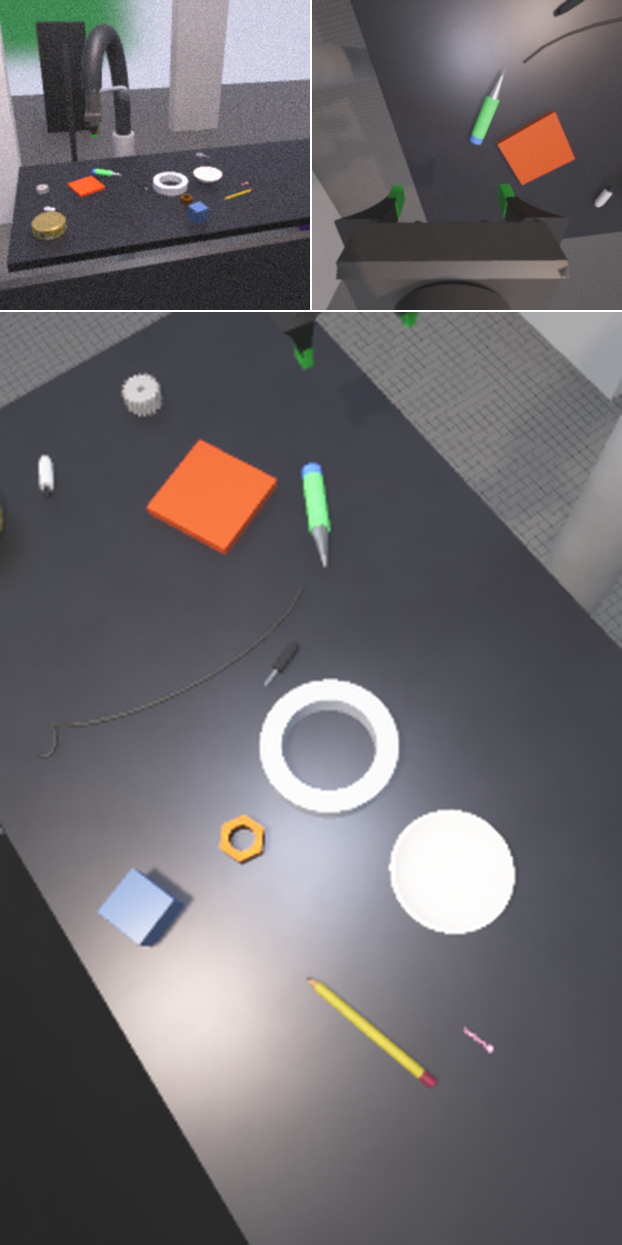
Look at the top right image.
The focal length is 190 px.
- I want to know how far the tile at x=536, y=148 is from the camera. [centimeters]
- Maybe 28.3 centimeters.
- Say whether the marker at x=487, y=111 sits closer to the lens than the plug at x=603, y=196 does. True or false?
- true
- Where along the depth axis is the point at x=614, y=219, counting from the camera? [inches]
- Looks like 14.8 inches.
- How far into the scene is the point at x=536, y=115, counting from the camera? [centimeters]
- I'd say 27.0 centimeters.
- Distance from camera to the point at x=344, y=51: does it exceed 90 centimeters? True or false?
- false
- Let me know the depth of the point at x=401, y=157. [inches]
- Estimated at 51.8 inches.
